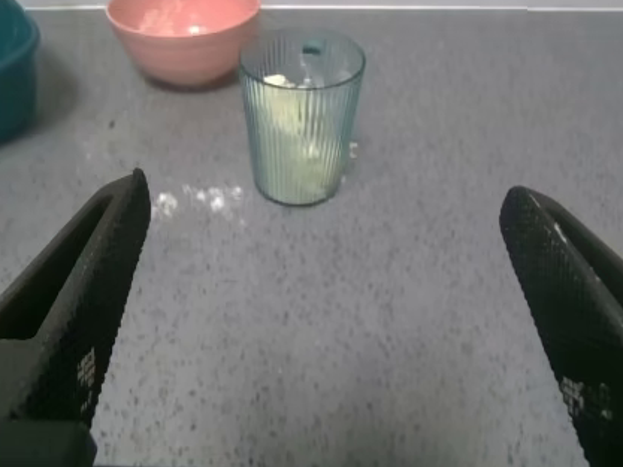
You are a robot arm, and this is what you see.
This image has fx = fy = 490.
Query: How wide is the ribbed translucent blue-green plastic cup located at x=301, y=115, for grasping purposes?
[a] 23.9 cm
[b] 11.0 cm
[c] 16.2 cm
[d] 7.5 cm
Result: d
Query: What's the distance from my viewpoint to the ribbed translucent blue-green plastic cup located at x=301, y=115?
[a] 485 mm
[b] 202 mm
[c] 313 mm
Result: c
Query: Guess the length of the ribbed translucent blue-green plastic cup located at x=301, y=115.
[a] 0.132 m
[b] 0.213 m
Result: a
